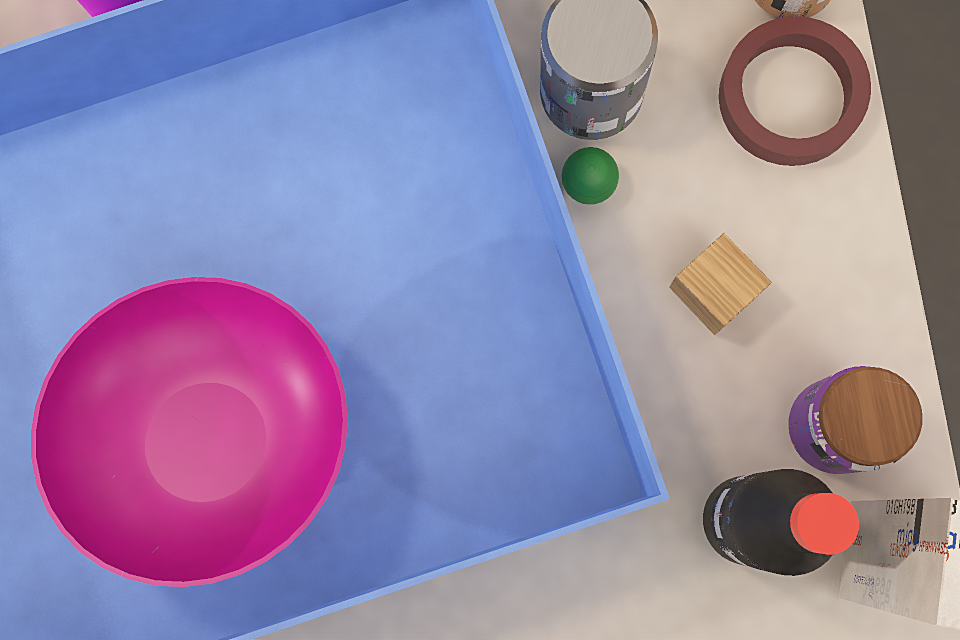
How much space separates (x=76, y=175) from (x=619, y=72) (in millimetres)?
399

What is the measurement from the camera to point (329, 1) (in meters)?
0.859

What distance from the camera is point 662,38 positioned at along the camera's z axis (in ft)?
2.918

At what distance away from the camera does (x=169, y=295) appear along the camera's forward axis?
2.598 ft

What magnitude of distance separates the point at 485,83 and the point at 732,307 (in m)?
0.241

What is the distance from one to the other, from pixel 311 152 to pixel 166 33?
0.128m

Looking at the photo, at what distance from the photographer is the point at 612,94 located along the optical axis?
0.783 metres

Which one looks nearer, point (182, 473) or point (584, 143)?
point (182, 473)

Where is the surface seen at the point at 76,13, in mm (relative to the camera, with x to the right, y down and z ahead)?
(-298, -227, 911)

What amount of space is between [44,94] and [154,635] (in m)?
0.380

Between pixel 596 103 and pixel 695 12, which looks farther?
pixel 695 12

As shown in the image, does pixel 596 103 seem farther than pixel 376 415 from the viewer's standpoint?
No

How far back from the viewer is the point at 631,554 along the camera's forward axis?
2.738ft

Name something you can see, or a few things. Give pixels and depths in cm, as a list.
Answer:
- bowl (189,431): 79.9 cm
- ball (590,175): 83.6 cm

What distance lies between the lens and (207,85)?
0.895 meters

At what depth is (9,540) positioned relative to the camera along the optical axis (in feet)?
2.791

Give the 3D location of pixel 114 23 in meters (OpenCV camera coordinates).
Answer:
(-0.235, -0.190, 0.791)

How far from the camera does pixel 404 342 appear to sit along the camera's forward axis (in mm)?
860
